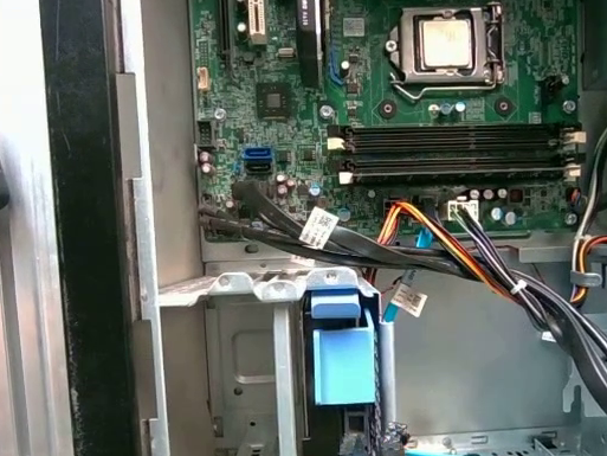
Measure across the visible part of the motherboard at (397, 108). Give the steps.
Physical span ≈ 24.3 cm
Edge pixels: (195, 108), (578, 108)
Span in pixels = 578 - 195 = 383 px
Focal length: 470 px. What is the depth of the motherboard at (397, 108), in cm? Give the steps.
Distance from the camera = focal length * physical span / span in pixels = 470 * 24.3 / 383 = 29.8 cm
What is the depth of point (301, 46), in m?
0.226
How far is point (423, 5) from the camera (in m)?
0.291
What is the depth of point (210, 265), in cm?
30.7
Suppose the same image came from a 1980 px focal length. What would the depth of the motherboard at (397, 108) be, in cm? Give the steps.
Distance from the camera = focal length * physical span / span in pixels = 1980 * 24.3 / 383 = 125.6 cm
